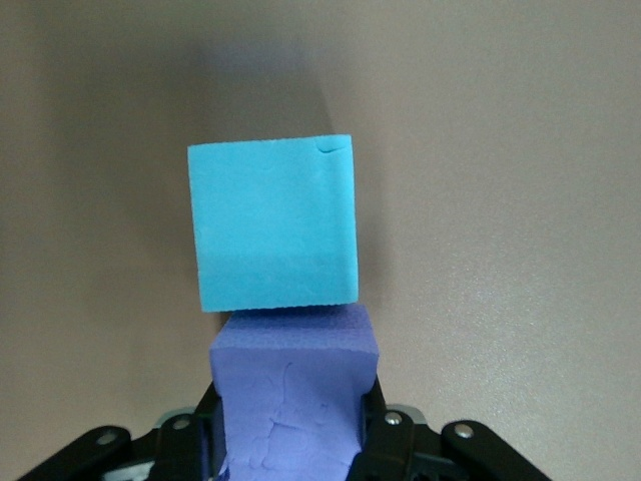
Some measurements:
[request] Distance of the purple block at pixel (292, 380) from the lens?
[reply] around 12.9 centimetres
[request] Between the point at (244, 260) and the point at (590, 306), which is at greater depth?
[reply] the point at (590, 306)
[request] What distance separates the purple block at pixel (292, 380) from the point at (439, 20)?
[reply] around 17.3 centimetres
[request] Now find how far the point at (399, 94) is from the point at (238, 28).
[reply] around 8.8 centimetres
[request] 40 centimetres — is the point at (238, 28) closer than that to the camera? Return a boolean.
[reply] true
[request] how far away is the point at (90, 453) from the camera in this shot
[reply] around 9.9 centimetres
